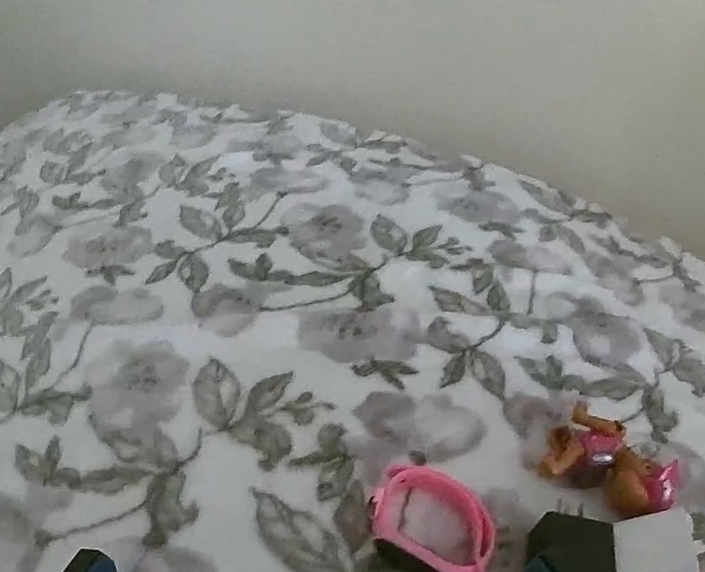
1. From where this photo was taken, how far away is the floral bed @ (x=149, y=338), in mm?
300 mm
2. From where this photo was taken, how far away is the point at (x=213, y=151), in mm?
487 mm
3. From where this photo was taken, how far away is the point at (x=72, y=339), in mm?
296 mm
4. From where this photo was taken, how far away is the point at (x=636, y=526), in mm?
204 mm
